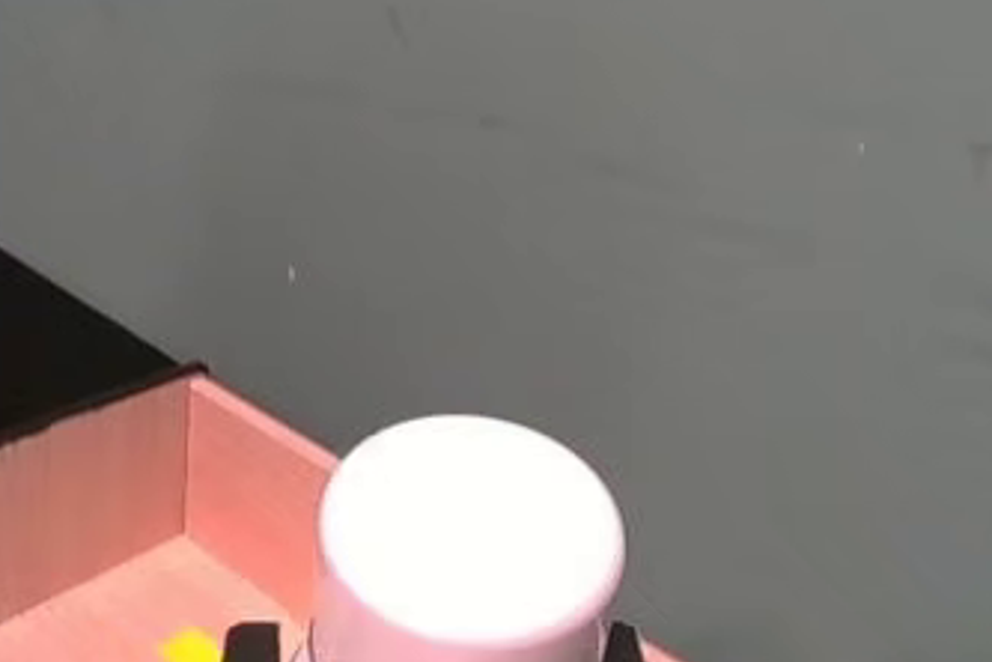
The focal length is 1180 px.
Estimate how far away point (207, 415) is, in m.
0.332
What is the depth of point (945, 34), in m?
0.329
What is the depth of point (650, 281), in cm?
41.6
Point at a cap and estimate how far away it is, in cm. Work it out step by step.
Location: (460, 606)
Endpoints: (322, 562), (606, 631)
Span in pixels = sqrt((606 - 322)^2 + (631 - 562)^2) = 292 px
Physical span ≈ 3.1 cm
Depth = focal length * physical span / span in pixels = 1180 * 3.1 / 292 = 12.5 cm
